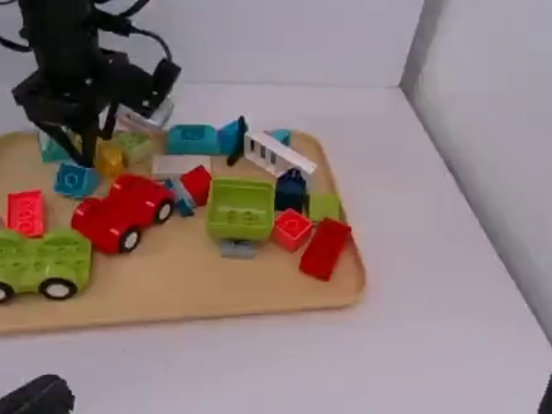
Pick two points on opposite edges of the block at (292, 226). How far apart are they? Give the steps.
Actual span ~ 3.8 cm
Edges: (280, 245), (300, 215)
Span in pixels = sqrt((300 - 280)**2 + (245 - 215)**2) = 36 px
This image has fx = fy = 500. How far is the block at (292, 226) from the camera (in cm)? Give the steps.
Distance from the camera = focal length * actual span / span in pixels = 500 * 3.8 / 36 = 52.8 cm
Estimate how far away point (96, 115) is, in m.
0.467
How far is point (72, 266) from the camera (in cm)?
42.9
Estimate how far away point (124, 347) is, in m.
0.410
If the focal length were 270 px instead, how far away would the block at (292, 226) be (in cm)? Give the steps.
Distance from the camera = focal length * actual span / span in pixels = 270 * 3.8 / 36 = 28.5 cm
